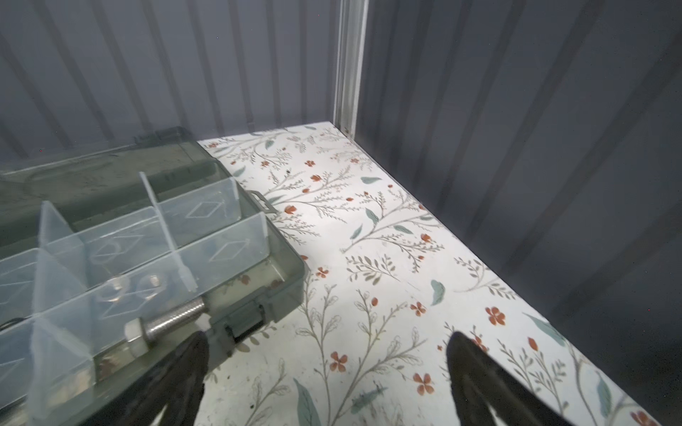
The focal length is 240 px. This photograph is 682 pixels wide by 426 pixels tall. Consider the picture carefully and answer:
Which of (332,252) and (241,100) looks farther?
(241,100)

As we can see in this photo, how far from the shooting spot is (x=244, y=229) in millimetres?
206

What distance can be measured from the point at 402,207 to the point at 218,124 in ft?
1.20

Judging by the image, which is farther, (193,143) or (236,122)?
(236,122)

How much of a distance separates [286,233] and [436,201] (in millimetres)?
232

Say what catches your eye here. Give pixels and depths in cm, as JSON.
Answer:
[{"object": "silver screw", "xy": [168, 325], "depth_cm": 18.1}]

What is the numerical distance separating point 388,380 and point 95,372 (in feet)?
0.68

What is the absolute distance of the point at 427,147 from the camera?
0.35 meters

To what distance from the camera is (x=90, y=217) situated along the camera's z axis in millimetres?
244

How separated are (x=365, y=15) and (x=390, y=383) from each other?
493 mm

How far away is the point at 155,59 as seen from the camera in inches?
14.34

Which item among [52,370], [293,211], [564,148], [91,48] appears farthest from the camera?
[91,48]

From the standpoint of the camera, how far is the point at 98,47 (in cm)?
33.2

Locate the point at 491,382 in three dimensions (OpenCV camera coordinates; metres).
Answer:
(0.049, 0.050, 0.072)

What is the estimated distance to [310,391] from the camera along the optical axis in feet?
0.55

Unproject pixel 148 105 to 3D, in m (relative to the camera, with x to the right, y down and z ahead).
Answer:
(-0.297, -0.157, 0.394)

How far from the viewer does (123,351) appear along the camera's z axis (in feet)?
0.58

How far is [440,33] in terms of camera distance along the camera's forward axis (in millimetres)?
290
